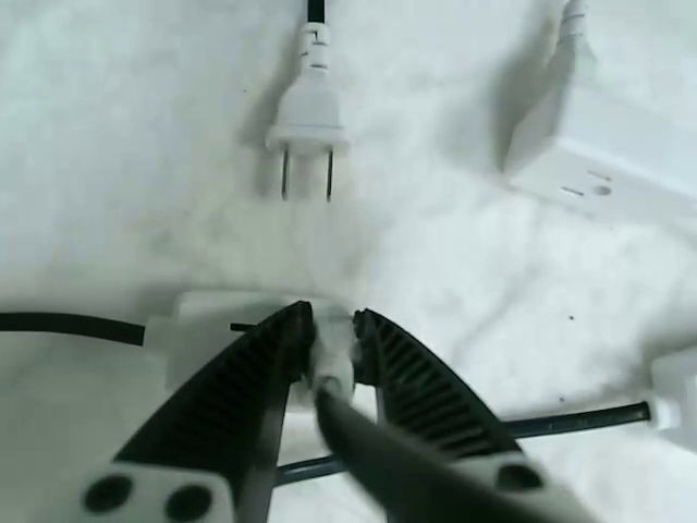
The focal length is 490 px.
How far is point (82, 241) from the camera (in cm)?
13.6
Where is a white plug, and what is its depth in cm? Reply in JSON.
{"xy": [308, 130], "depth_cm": 13.8}
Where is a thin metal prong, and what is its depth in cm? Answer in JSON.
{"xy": [330, 168], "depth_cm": 14.3}
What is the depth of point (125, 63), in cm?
13.8
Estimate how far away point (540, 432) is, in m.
0.149
